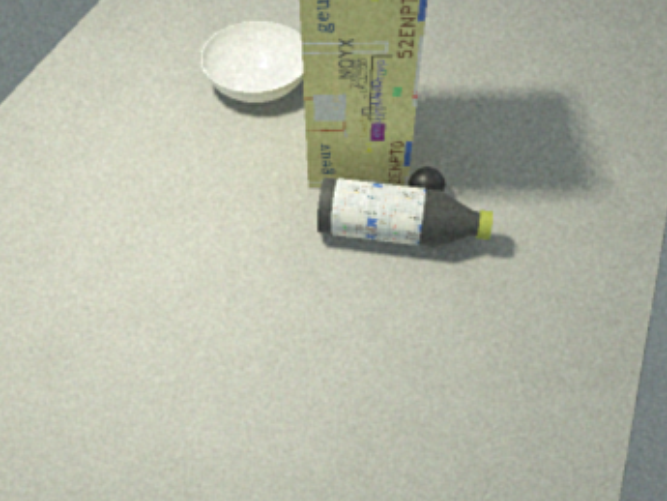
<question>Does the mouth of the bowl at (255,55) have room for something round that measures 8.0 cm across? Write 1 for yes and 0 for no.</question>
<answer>1</answer>
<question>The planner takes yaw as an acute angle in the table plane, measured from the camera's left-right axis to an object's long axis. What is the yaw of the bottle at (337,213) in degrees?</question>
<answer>9 degrees.</answer>
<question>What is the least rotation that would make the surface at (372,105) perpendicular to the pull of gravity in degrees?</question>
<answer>90 degrees.</answer>
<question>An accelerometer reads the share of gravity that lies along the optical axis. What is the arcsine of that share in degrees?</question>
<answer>53 degrees.</answer>
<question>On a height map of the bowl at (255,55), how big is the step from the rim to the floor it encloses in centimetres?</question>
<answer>4.4 cm.</answer>
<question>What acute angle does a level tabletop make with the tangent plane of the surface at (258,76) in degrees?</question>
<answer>2 degrees.</answer>
